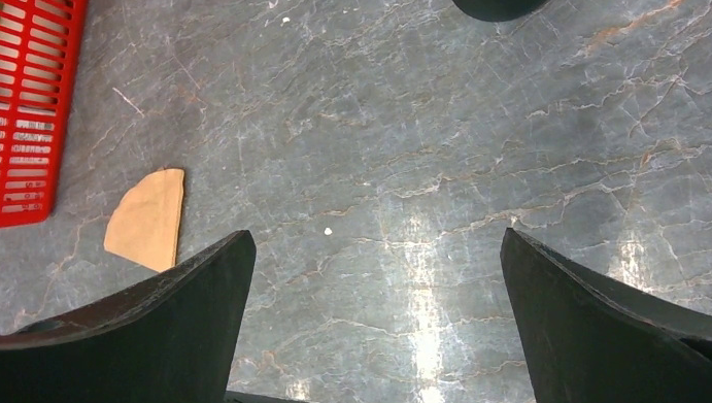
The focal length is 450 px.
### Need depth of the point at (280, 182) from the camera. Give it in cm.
41.8 cm

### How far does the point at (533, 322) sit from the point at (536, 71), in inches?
9.6 in

